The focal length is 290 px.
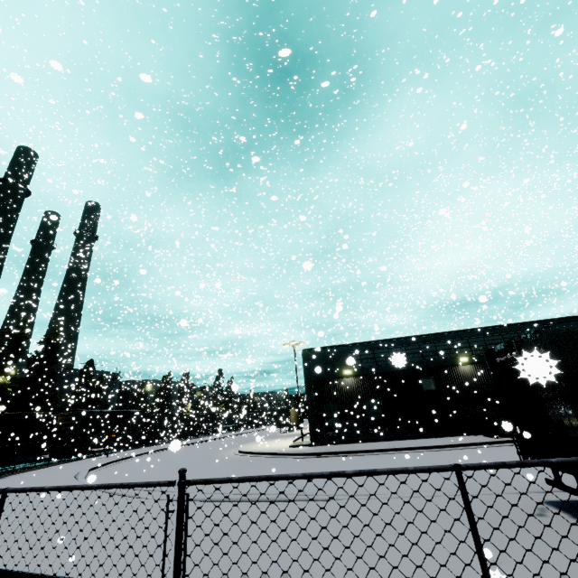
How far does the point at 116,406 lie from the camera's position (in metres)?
68.6

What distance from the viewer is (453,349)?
24312mm

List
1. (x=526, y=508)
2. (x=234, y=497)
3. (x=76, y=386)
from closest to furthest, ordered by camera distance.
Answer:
(x=526, y=508)
(x=234, y=497)
(x=76, y=386)

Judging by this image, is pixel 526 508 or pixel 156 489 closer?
pixel 526 508

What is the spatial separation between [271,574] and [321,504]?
157 inches

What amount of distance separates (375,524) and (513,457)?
38.8 feet

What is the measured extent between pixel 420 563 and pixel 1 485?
80.0 feet

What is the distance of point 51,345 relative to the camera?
40.1 meters

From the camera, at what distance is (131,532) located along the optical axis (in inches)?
287

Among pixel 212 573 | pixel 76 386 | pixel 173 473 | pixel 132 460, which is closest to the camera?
pixel 212 573

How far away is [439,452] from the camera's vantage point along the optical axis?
668 inches

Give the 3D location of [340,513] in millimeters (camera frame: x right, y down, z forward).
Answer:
(1299, 5712, 7355)

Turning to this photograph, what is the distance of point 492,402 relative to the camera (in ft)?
72.9

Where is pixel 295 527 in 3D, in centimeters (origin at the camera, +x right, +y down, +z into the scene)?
(16, 551, 666)

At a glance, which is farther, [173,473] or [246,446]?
[246,446]

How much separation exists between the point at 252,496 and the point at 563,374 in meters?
9.32

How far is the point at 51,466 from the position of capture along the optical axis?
2756 centimetres

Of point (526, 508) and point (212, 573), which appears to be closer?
point (212, 573)

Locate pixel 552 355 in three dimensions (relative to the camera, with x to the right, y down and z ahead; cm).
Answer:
(529, 133, 581)

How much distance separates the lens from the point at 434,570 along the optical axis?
4.47 metres

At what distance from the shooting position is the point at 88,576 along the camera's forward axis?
5215mm

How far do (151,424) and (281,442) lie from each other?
2493cm

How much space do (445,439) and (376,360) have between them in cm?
733
